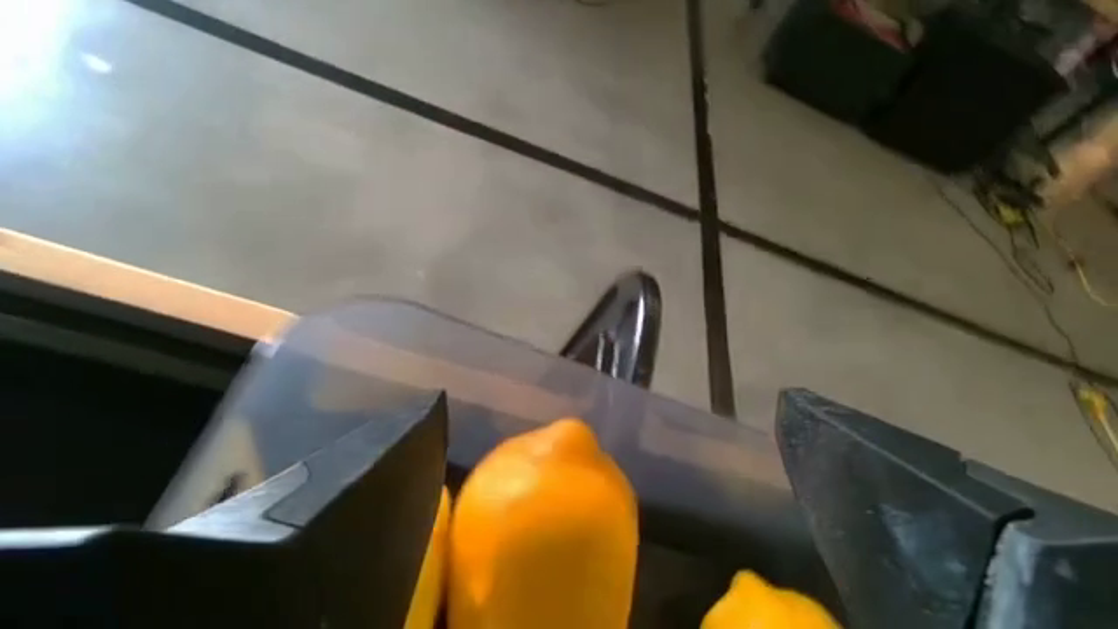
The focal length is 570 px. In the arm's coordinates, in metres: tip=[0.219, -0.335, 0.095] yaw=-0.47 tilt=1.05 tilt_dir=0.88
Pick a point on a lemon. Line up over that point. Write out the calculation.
Lemon: pixel (545, 514)
Where the gripper would land: (569, 471)
Error right in the image ≈ -0.005 m
Error up in the image ≈ -0.010 m
Image right, in the arm's axes = (cos(yaw), sin(yaw)) = (cos(-0.47), sin(-0.47)) = (0.892, -0.453)
Image up, in the arm's axes = (-sin(yaw), cos(yaw)) = (0.453, 0.892)
Move = error right * image right + error up * image up = -0.005 * (0.892, -0.453) + (-0.010) * (0.453, 0.892) = (-0.009, -0.007) m
Goal = tip + move = (0.219, -0.335) + (-0.009, -0.007) = (0.210, -0.342) m
Length of the move = sqrt((-0.009)^2 + (-0.007)^2) = 0.011 m
Lined up before moving (within 0.02 m)? 0.011 < 0.02, so yes
